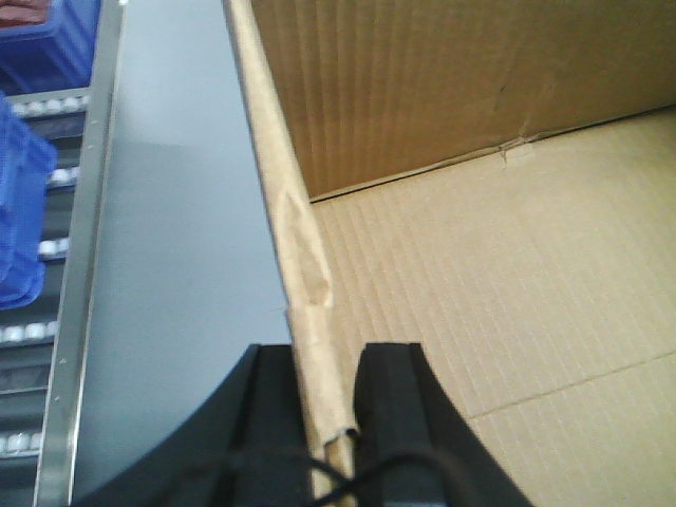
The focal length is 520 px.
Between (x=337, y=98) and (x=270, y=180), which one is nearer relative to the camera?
(x=270, y=180)

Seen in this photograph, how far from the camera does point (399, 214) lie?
1.080 ft

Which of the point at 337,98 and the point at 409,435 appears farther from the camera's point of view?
the point at 337,98

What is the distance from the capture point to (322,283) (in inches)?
3.93

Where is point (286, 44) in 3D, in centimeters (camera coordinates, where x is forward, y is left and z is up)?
(22.3, 1.6, 7.9)

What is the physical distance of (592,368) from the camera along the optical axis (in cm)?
29.0

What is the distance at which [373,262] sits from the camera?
0.318 metres

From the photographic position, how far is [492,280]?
0.312 m

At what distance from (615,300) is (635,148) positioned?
0.111 meters

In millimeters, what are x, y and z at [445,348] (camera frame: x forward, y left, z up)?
(296, -67, -66)

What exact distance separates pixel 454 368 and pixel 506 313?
45 millimetres

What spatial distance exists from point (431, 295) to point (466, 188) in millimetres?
76

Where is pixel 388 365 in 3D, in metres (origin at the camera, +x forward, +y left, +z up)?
(0.098, -0.012, -0.025)

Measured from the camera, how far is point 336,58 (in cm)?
23.9

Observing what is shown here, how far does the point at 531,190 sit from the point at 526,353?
4.10 inches

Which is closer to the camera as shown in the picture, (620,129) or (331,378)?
(331,378)

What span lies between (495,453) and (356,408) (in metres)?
0.213

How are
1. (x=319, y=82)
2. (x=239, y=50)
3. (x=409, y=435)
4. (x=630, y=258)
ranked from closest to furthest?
1. (x=409, y=435)
2. (x=239, y=50)
3. (x=319, y=82)
4. (x=630, y=258)

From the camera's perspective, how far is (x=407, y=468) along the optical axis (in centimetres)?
7.2

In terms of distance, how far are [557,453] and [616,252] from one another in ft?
0.411

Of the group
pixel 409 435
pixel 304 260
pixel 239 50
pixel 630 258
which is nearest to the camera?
pixel 409 435

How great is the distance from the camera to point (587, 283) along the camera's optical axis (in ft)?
1.021

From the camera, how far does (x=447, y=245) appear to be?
0.320 meters
